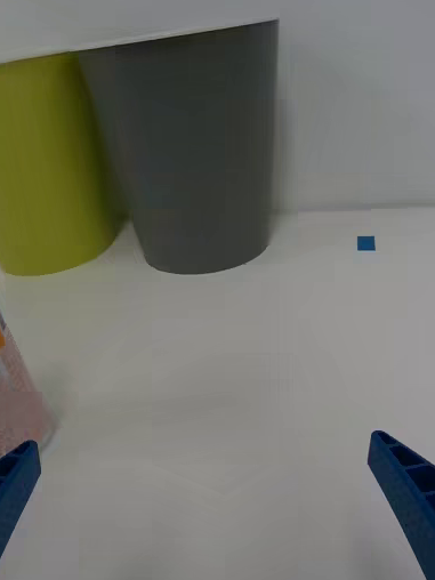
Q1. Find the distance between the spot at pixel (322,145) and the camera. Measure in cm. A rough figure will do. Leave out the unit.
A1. 58

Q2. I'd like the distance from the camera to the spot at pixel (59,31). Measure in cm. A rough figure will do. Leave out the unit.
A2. 57

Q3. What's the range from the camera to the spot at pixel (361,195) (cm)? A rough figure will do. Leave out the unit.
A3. 60

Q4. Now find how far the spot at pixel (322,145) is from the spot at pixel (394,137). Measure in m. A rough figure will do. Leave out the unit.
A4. 0.08

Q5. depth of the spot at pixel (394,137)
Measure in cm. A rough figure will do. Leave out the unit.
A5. 56

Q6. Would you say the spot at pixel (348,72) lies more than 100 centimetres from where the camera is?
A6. Nope.

